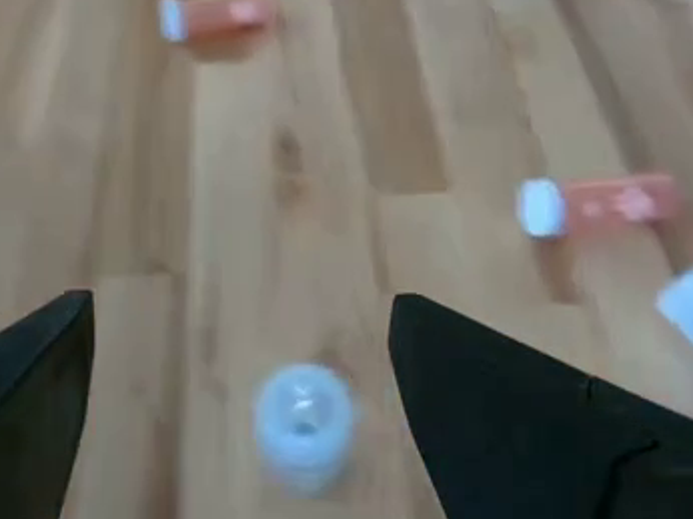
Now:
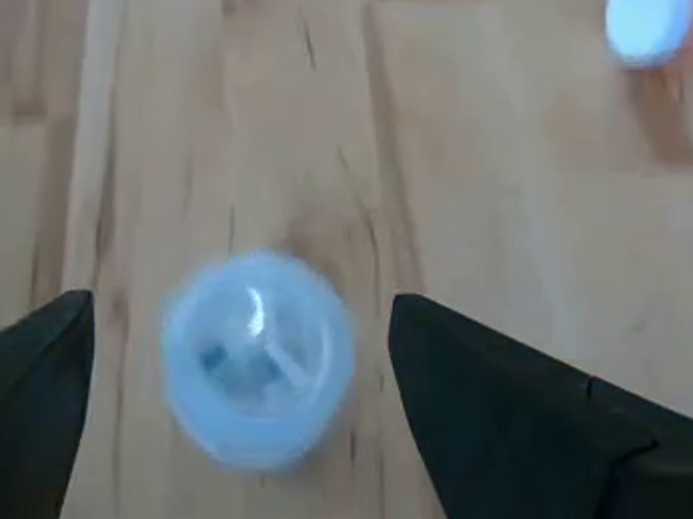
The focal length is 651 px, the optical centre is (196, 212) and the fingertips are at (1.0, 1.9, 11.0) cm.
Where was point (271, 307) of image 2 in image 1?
[315, 391]
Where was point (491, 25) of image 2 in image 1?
[451, 209]
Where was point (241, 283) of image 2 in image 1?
[297, 380]
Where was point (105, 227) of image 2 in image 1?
[211, 346]
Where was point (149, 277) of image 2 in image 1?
[240, 377]
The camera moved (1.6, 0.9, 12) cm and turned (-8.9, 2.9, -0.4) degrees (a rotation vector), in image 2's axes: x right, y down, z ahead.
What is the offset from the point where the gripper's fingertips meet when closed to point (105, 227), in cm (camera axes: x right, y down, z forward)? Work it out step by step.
In image 1: (211, 346)
Lens distortion: small
Without the rotation = (211, 346) rotated by (8.9, -2.9, 0.4) degrees = (177, 243)
Parallax in x = 177 - 105 = 72 px
Pixels from centre = 177 - 196 = -19 px
Depth = (focal length * move right - pixels from centre * move ahead) / parallax = (651 * 1.6 - (-19) * 12) / 72 = (1041.6 - (-228)) / 72 = 1269.6 / 72 = 17.6 cm
Right of the camera = (x - centre x) * depth / focal length = (105 - 196) * 17.6 / 651 = -2.5 cm
Down from the camera = (y - centre y) * depth / focal length = (227 - 212) * 17.6 / 651 = 0.4 cm
From the fingertips = (right, down, depth) - fingertips = (-2.5, 0.4, 17.6) - (1.0, 1.9, 11.0) = (-3.5, -1.5, 6.6) cm
Would closing now pinch that exact spot? no
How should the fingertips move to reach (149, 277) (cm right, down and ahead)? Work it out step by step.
In image 1: (240, 377)
Lens distortion: small
Without the rotation = (240, 377) rotated by (8.9, -2.9, 0.4) degrees = (205, 273)
Parallax in x = 205 - 149 = 56 px
Pixels from centre = 205 - 196 = 9 px
Depth = (focal length * move right - pixels from centre * move ahead) / parallax = (651 * 1.6 - 9 * 12) / 56 = (1041.6 - 108) / 56 = 933.6 / 56 = 16.7 cm
Right of the camera = (x - centre x) * depth / focal length = (149 - 196) * 16.7 / 651 = -1.2 cm
Down from the camera = (y - centre y) * depth / focal length = (277 - 212) * 16.7 / 651 = 1.7 cm
From the fingertips = (right, down, depth) - fingertips = (-1.2, 1.7, 16.7) - (1.0, 1.9, 11.0) = (-2.2, -0.2, 5.7) cm
Would closing now pinch that exact spot? no
